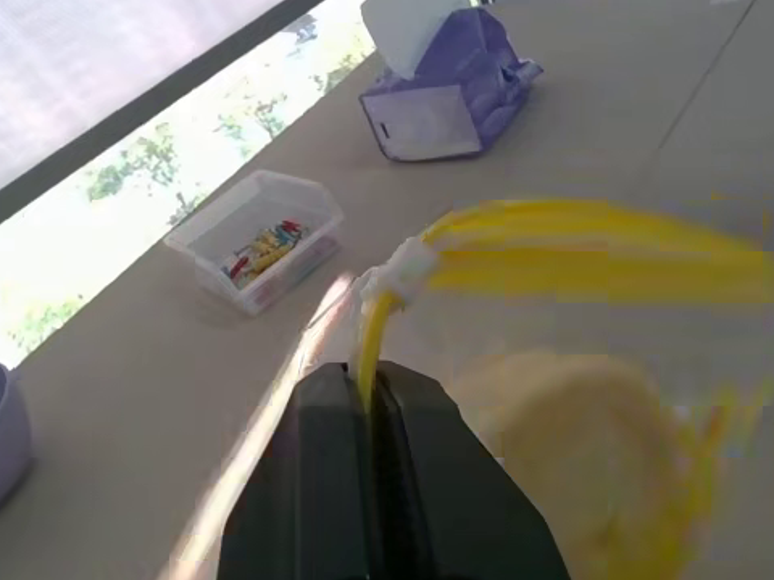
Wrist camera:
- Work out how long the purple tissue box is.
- 0.13 m.
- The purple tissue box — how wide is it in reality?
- 0.08 m.
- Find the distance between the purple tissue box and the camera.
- 0.45 m.
